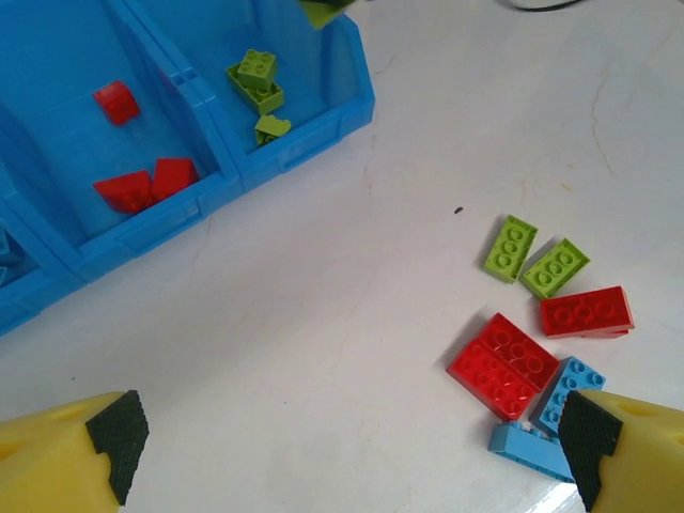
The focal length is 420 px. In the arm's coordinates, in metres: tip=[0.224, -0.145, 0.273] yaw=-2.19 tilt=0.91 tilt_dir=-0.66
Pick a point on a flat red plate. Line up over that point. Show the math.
Flat red plate: at (502, 364)
Spot straight below the gripper: (330, 449)
Error right in the picture ≈ 0.140 m
Error up in the picture ≈ 0.063 m
Picture right, in the arm's axes = (cos(yaw), sin(yaw)) = (cos(-2.19), sin(-2.19)) = (-0.580, -0.814)
Picture up, in the arm's axes = (-sin(yaw), cos(yaw)) = (0.814, -0.580)
Move = error right * picture right + error up * picture up = 0.140 * (-0.580, -0.814) + 0.063 * (0.814, -0.580) = (-0.030, -0.150) m
Goal = tip + move = (0.224, -0.145) + (-0.030, -0.150) = (0.194, -0.295) m
Length of the move = sqrt((-0.030)^2 + (-0.150)^2) = 0.153 m
Already lined up (within 0.02 m)? 0.153 >= 0.02, so no
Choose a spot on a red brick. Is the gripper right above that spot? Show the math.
Red brick: at (585, 312)
Spot straight below the gripper: (330, 449)
Error right in the picture ≈ 0.212 m
Error up in the picture ≈ 0.103 m
Picture right, in the arm's axes = (cos(yaw), sin(yaw)) = (cos(-2.19), sin(-2.19)) = (-0.580, -0.814)
Picture up, in the arm's axes = (-sin(yaw), cos(yaw)) = (0.814, -0.580)
Move = error right * picture right + error up * picture up = 0.212 * (-0.580, -0.814) + 0.103 * (0.814, -0.580) = (-0.039, -0.232) m
Goal = tip + move = (0.224, -0.145) + (-0.039, -0.232) = (0.185, -0.377) m
Length of the move = sqrt((-0.039)^2 + (-0.232)^2) = 0.235 m
Lined up (within 0.02 m)? 0.235 >= 0.02, so no
